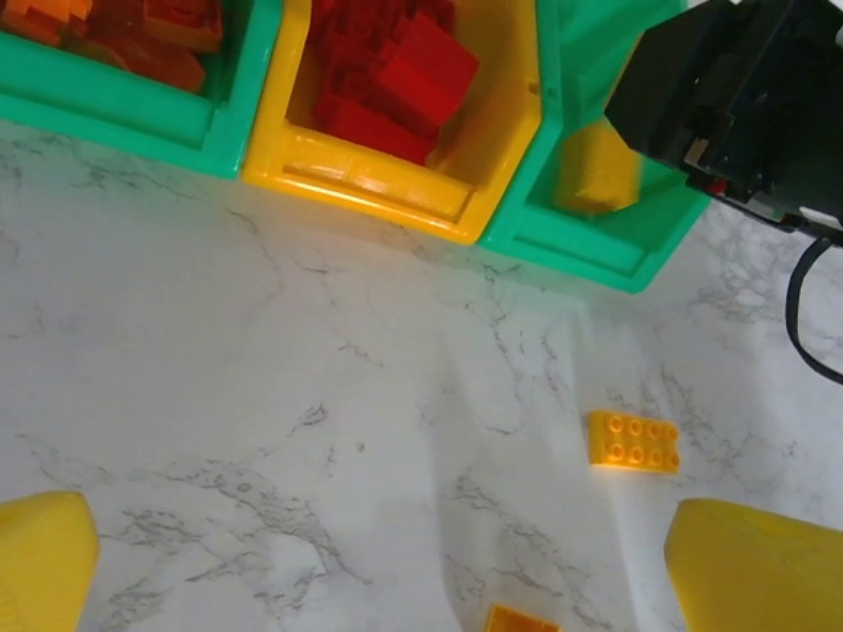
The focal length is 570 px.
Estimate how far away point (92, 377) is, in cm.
22.5
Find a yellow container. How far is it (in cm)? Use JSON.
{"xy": [446, 197], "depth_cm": 27.1}
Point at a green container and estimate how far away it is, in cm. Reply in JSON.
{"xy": [618, 248], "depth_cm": 31.5}
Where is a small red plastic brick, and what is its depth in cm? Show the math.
Pixel: (353, 123)
Endpoints: (333, 113), (426, 157)
Apparent span = √((426 - 333)² + (157 - 113)²) = 103 px
Physical span ≈ 5.1 cm
Distance = focal length × physical span / apparent span = 570 × 5.1 / 103 = 28.2 cm
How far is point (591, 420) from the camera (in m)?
0.335
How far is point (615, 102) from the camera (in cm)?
25.3
